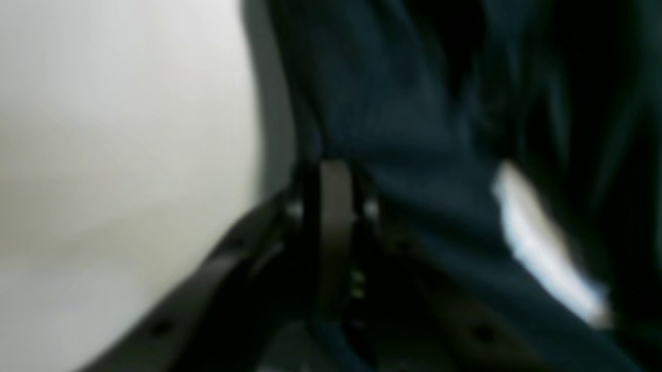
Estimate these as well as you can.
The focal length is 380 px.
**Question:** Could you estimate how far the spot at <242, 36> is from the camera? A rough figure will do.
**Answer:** The estimated depth of the spot at <242, 36> from the camera is 5 in.

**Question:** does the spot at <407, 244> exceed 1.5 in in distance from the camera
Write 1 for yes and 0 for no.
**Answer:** 1

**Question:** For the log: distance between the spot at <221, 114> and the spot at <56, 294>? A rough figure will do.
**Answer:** The estimated distance from the spot at <56, 294> to the spot at <221, 114> is 3 in.

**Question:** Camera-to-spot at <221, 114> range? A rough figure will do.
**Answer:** The distance between the lens and the spot at <221, 114> is 5 in.

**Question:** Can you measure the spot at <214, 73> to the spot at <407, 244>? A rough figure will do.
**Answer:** Measured point to point, the spot at <214, 73> and the spot at <407, 244> are 3 in apart.

